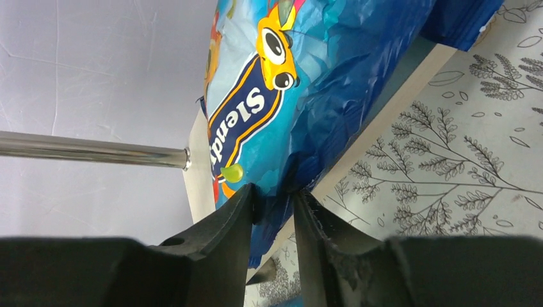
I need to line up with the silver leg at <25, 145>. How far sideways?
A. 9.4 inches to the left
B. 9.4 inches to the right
A
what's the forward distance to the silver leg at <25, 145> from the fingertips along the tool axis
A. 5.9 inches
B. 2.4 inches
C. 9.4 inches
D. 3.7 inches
D
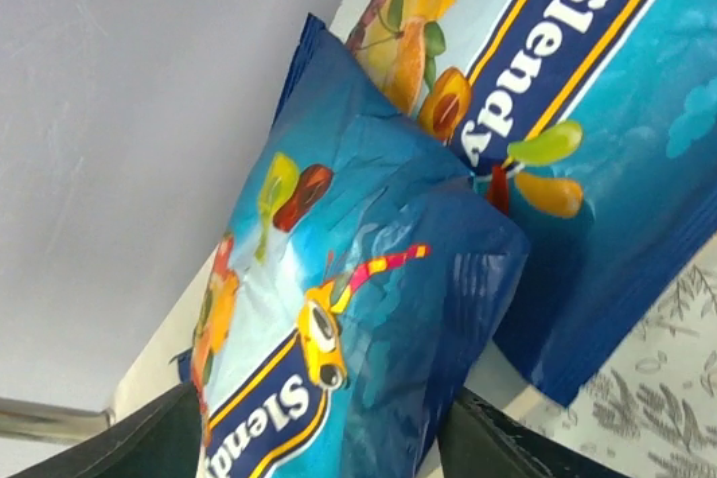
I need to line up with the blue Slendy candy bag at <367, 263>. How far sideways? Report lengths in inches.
0.6 inches to the right
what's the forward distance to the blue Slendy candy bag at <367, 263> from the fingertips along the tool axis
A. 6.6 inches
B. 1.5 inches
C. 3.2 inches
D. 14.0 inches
B
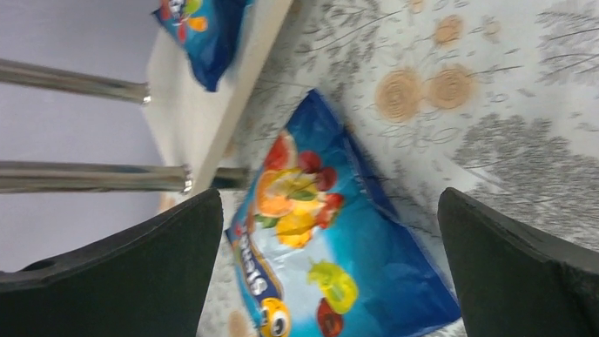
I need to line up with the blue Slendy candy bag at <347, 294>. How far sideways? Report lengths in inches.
0.4 inches to the right
